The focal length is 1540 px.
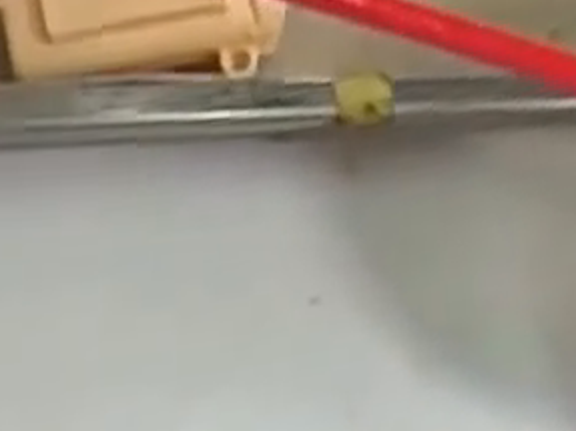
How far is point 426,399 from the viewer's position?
31.0 cm

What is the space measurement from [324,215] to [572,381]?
64 mm

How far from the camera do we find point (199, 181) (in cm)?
34.1

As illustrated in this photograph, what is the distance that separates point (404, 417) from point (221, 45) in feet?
0.298

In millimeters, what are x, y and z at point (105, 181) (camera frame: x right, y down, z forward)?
(-40, -8, 339)

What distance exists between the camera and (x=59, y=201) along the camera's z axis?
334 mm

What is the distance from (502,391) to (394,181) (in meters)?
0.056

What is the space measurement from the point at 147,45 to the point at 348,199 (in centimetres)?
5.5

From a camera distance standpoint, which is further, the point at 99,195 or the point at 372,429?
the point at 99,195

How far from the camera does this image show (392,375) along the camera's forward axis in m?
0.312

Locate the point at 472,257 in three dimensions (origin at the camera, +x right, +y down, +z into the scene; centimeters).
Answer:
(4.0, 0.9, 32.9)

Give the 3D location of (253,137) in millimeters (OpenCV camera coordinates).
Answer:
(-7, -17, 331)

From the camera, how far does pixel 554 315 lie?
322mm

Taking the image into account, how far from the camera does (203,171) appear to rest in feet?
1.124

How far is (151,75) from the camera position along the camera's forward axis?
0.330 meters

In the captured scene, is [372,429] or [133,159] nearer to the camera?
[372,429]

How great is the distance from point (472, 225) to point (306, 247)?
1.45 inches

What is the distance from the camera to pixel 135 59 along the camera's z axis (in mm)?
336

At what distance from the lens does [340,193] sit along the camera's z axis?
1.115 feet
